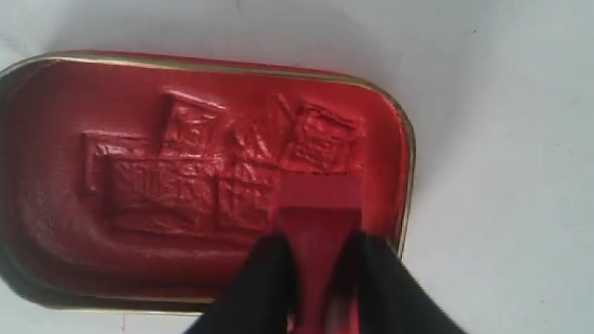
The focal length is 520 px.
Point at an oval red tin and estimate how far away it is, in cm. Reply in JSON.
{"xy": [40, 266], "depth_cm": 17.8}
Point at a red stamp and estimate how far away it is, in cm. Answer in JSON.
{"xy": [318, 210], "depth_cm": 11.2}
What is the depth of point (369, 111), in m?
0.176
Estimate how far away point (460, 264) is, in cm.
20.1
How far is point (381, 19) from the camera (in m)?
0.178
